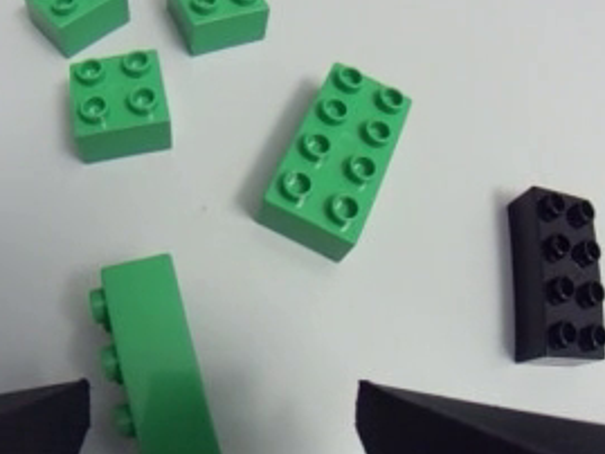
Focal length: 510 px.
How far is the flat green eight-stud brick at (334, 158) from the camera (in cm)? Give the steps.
Actual size ≈ 3.1 cm
Opposite edges: (293, 138), (382, 183)
Size in the image = √((382 − 293)² + (183 − 138)²) = 100 px
Depth = focal length × actual size / size in the image = 510 × 3.1 / 100 = 15.8 cm
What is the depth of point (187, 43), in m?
0.185
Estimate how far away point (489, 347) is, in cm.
16.3
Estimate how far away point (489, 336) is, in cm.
16.4
